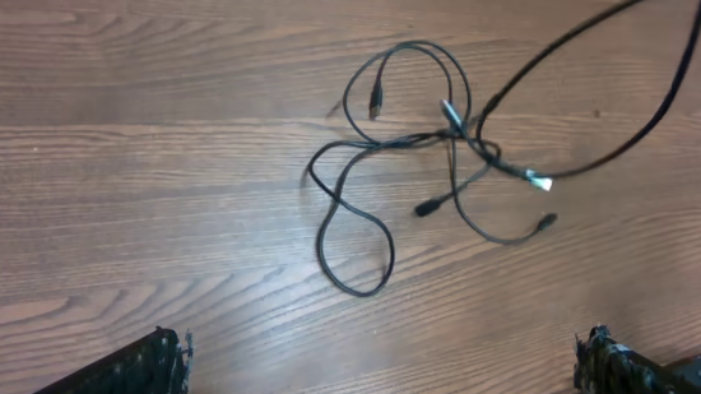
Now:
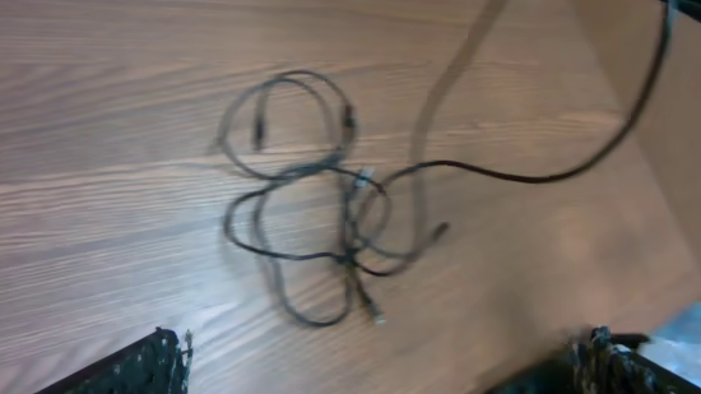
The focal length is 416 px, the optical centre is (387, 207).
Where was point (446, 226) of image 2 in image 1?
[554, 217]
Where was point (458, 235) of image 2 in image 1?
[566, 228]
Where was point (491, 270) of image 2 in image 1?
[596, 270]
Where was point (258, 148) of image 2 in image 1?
[371, 115]
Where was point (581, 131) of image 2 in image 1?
out of view
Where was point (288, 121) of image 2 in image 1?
[404, 91]
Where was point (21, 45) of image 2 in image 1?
[180, 2]
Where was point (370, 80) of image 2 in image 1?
[489, 56]
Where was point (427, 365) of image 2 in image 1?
[516, 356]
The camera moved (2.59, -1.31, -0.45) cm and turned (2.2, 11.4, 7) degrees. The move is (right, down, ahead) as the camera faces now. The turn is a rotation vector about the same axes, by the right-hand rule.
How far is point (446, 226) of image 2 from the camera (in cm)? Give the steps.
In image 1: (554, 217)
Lens distortion: small
Corrected for the turn = (554, 217) rotated by (-2.2, -11.4, -7) degrees = (465, 218)
Shift in x = 465 - 446 = 19 px
Pixels from centre = 465 - 387 = 78 px
Depth = (focal length * move right - pixels from centre * move ahead) / shift = (416 * 2.59 - 78 * (-0.45)) / 19 = (1077.44 - (-35.1)) / 19 = 1112.54 / 19 = 58.6 cm
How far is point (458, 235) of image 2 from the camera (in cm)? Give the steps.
In image 1: (566, 228)
Lens distortion: small
Corrected for the turn = (566, 228) rotated by (-2.2, -11.4, -7) degrees = (477, 226)
Shift in x = 477 - 458 = 19 px
Pixels from centre = 477 - 387 = 90 px
Depth = (focal length * move right - pixels from centre * move ahead) / shift = (416 * 2.59 - 90 * (-0.45)) / 19 = (1077.44 - (-40.5)) / 19 = 1117.94 / 19 = 58.8 cm
